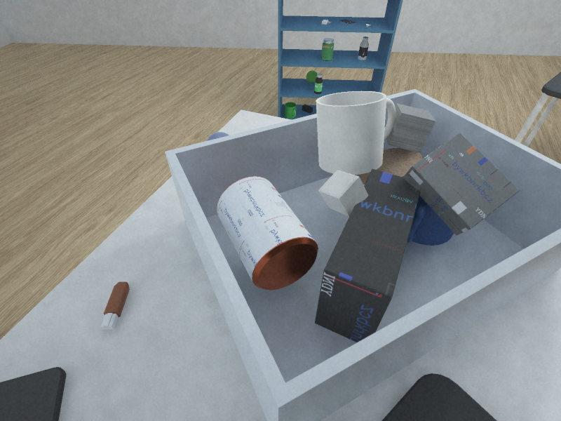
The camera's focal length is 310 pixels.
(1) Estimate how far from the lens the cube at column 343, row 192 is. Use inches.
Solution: 12.6 inches
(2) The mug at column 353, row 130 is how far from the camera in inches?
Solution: 14.3 inches
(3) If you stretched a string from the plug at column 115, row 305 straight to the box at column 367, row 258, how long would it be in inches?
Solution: 10.9 inches
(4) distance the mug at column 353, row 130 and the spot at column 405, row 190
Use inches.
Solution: 3.5 inches
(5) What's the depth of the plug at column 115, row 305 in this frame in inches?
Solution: 13.8 inches
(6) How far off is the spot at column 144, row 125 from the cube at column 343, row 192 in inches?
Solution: 79.9 inches
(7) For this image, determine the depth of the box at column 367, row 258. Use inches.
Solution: 11.2 inches
